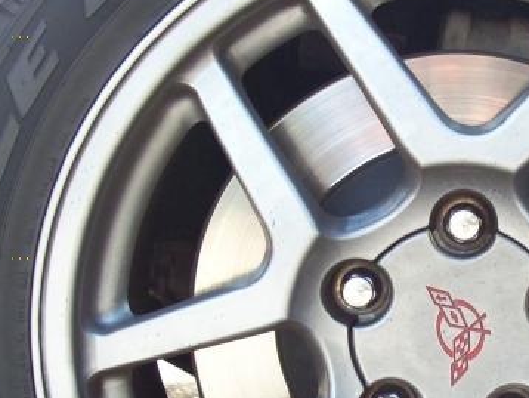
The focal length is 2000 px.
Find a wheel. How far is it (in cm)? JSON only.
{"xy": [457, 312], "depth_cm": 119.0}
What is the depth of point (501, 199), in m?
1.18
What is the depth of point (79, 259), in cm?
116.6
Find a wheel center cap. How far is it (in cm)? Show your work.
Pixel: (457, 329)
Edge pixels: (353, 355), (526, 314)
Size in the image = sqrt((526 - 353)**2 + (355 - 314)**2) = 178 px
True size ~ 10.6 cm
Depth = focal length * true size / size in the image = 2000 * 10.6 / 178 = 119.1 cm
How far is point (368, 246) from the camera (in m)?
1.18
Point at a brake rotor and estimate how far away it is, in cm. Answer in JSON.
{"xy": [327, 166], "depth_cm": 123.7}
